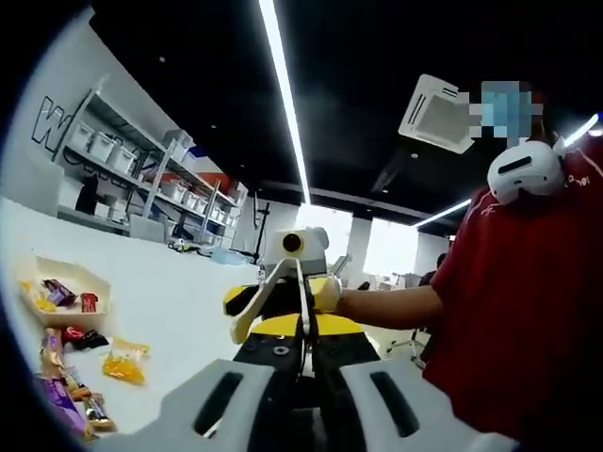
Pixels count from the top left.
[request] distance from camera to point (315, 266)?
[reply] 0.24 meters
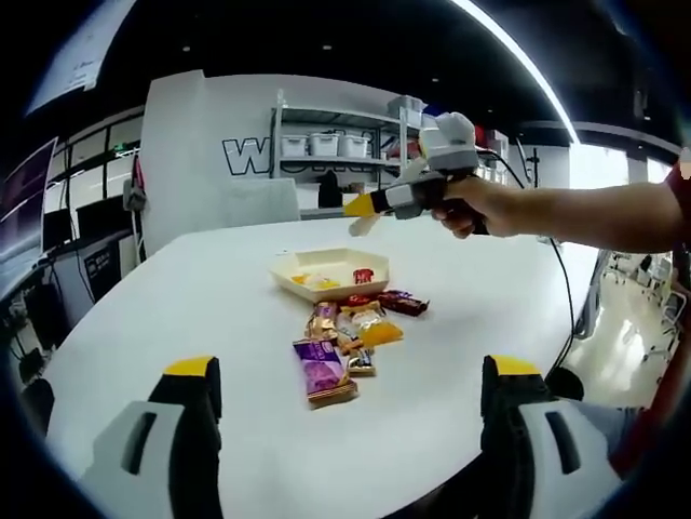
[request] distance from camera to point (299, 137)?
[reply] 2.07 meters
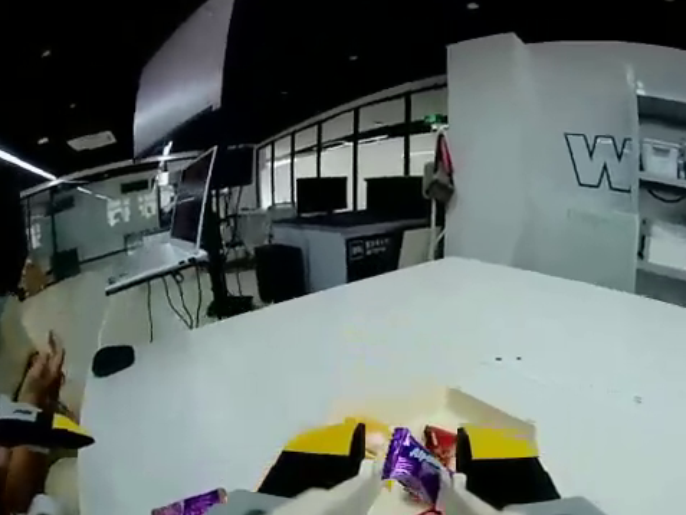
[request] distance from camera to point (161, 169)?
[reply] 5.08 meters
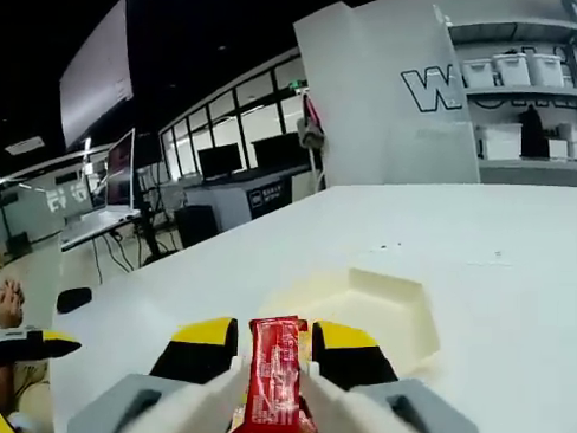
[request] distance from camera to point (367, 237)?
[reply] 0.53 meters
